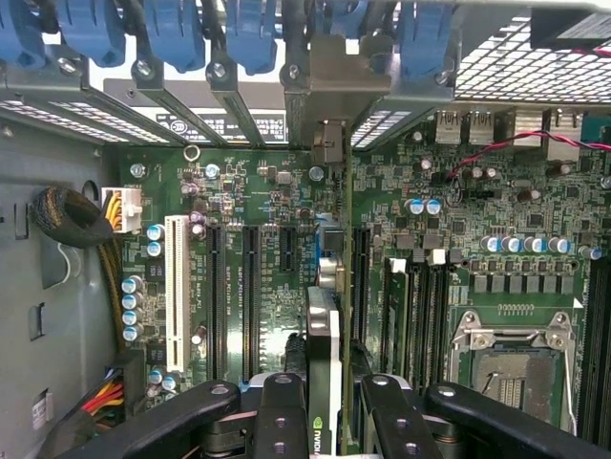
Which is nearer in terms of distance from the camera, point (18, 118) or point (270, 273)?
point (18, 118)

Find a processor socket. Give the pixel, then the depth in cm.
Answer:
[516, 358], 22.3 cm

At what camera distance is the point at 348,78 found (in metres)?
0.10

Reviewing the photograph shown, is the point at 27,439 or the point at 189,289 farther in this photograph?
the point at 189,289

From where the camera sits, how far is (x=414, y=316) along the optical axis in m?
0.22

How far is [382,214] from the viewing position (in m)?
0.22

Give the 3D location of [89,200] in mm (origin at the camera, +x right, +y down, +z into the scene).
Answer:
(-103, -16, 179)

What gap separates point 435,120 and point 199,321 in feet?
0.57

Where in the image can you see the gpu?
(324,320)

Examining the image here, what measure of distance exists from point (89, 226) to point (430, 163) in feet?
0.56

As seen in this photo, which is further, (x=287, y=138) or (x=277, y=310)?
(x=277, y=310)

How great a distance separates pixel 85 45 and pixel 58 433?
159mm

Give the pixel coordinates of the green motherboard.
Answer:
(258, 192)

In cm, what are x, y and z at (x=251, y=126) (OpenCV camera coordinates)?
(-2.2, -4.5, 15.8)

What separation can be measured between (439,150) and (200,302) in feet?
0.53

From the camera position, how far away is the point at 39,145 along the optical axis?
0.507ft

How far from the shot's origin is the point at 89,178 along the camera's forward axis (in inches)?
7.56

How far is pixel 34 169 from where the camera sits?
15.3cm

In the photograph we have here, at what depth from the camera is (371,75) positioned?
0.10m

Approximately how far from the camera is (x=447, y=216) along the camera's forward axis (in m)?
0.22
